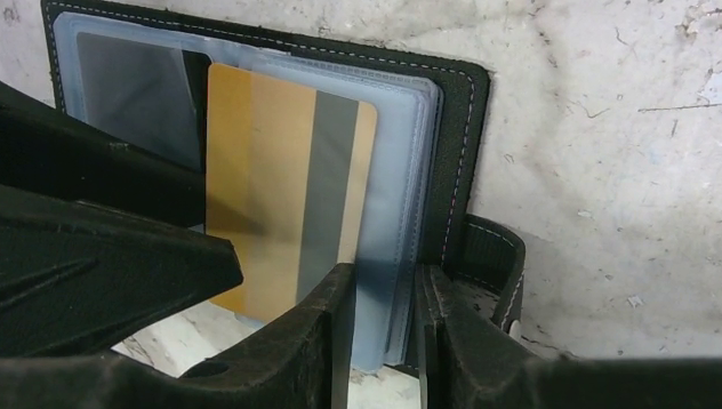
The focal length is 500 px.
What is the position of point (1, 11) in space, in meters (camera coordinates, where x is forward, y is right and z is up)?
(0.202, -0.136, 0.073)

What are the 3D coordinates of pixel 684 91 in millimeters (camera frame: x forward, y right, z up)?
(108, 76, 26)

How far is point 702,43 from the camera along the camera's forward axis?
0.342 feet

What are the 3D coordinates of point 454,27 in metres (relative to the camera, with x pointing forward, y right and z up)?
(0.128, 0.024, 0.046)

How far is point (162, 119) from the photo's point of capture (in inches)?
6.77

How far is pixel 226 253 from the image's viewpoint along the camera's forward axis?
139mm

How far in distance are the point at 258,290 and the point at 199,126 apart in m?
0.058

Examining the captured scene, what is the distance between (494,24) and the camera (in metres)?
0.123

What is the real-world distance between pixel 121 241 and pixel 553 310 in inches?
4.61

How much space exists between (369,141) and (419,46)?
0.029m

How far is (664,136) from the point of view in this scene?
11.3 cm

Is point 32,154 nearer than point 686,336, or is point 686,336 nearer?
point 686,336

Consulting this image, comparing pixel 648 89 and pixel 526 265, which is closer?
pixel 648 89

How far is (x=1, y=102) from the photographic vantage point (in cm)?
14.1

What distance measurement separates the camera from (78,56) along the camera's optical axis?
178 millimetres

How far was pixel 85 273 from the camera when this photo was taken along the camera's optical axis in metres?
0.126

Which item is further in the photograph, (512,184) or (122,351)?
(122,351)

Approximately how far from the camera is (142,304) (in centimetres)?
13.6

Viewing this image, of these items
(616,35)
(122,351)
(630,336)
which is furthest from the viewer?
(122,351)

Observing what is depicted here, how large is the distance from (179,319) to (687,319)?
0.623ft

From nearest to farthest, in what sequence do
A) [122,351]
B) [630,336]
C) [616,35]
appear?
[616,35] < [630,336] < [122,351]

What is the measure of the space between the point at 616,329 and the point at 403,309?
6.4 cm

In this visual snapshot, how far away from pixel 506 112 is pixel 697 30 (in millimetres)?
47
